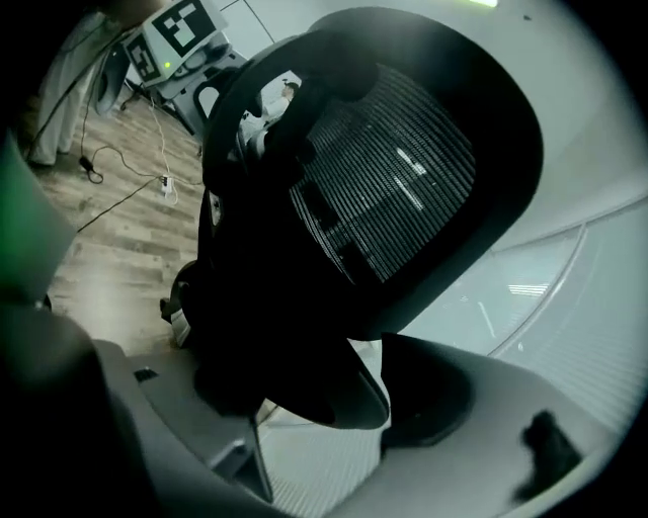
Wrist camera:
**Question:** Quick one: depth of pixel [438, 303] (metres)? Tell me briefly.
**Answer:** In camera coordinates, pixel [438, 303] has a depth of 1.221 metres.

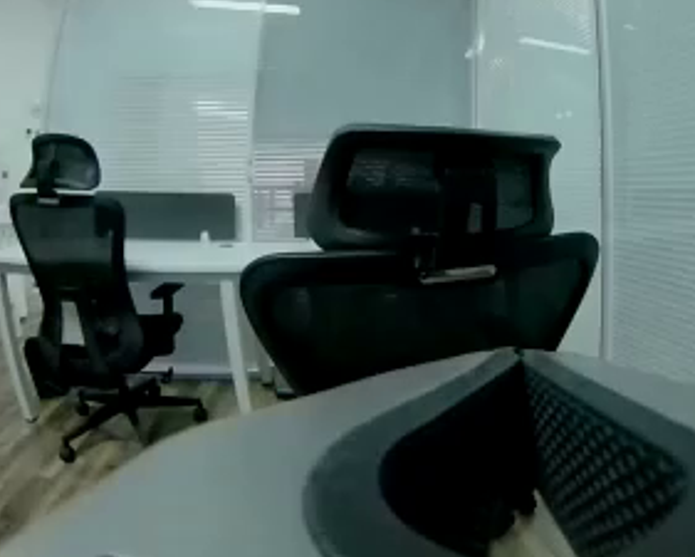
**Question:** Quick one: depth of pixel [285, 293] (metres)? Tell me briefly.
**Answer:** In camera coordinates, pixel [285, 293] has a depth of 0.480 metres.

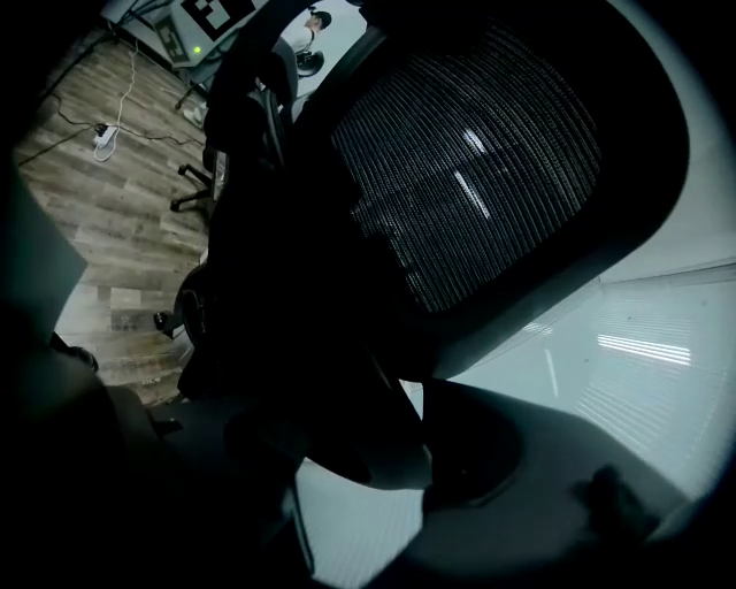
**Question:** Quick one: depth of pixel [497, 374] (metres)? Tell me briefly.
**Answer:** In camera coordinates, pixel [497, 374] has a depth of 0.717 metres.

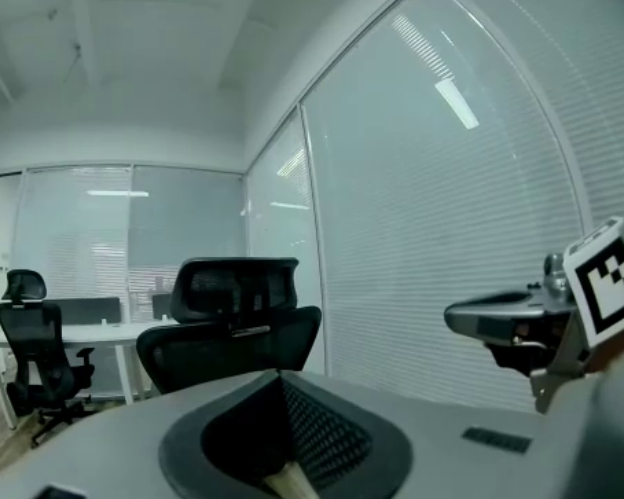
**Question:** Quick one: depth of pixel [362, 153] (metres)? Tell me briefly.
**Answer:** In camera coordinates, pixel [362, 153] has a depth of 1.020 metres.

